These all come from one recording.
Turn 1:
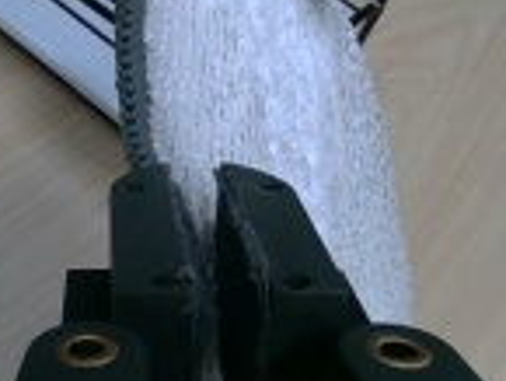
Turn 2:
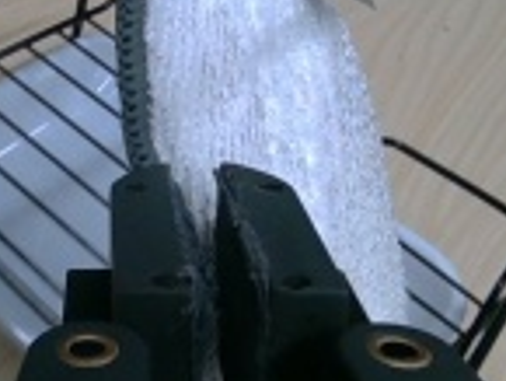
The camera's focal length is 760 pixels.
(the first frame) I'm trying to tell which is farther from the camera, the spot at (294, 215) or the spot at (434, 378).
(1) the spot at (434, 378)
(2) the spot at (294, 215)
2
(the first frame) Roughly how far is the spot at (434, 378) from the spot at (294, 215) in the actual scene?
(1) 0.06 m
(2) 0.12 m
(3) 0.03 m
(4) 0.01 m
3
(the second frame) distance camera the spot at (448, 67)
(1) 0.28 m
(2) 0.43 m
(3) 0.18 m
2
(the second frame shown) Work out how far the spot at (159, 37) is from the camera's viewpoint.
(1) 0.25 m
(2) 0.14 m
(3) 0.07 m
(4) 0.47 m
2
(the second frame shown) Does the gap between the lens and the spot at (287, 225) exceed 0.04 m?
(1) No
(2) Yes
2
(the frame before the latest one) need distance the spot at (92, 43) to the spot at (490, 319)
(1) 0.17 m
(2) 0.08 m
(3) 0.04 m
1
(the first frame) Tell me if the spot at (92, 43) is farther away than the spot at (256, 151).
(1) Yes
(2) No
1
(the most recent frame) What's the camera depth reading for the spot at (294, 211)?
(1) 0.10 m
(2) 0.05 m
1
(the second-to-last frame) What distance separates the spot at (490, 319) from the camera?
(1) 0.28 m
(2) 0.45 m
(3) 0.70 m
1
